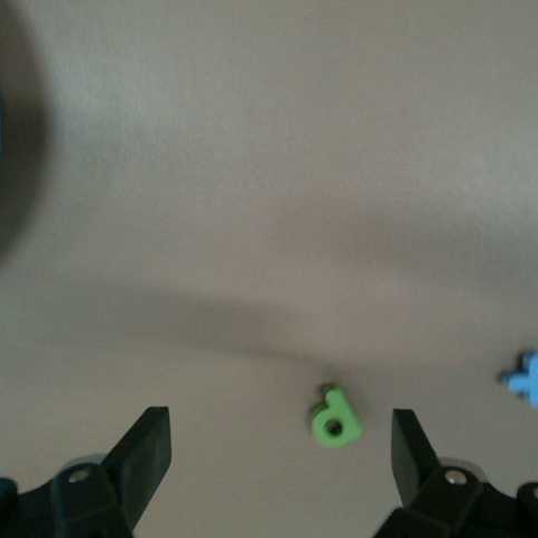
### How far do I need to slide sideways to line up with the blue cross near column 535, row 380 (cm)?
right by 13.2 centimeters

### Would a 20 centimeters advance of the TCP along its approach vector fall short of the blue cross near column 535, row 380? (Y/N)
N

